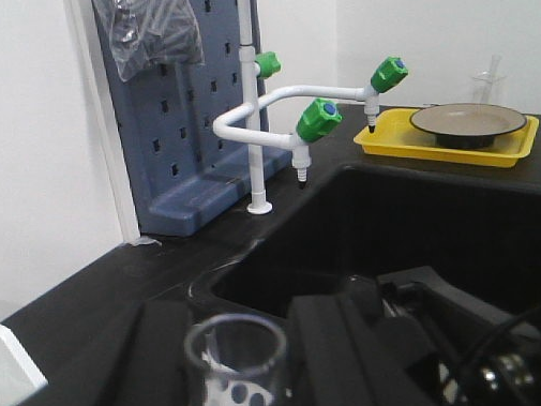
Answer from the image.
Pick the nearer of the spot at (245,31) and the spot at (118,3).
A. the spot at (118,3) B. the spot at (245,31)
A
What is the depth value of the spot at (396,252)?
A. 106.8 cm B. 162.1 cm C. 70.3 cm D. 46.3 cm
A
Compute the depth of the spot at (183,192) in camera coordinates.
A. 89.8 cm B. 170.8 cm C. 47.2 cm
A
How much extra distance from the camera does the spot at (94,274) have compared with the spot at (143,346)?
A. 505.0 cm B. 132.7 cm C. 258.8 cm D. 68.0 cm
D
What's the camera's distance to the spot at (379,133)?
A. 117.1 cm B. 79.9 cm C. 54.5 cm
A
